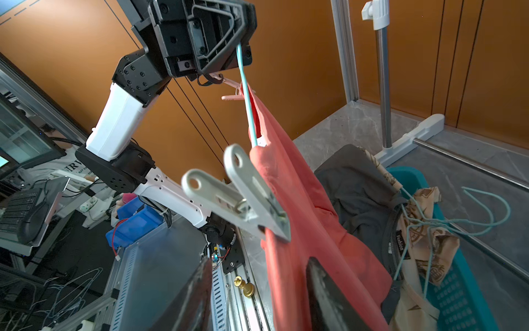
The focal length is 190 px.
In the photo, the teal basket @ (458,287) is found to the right of the gripper.
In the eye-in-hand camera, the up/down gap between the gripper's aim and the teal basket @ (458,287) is 20.0 cm down.
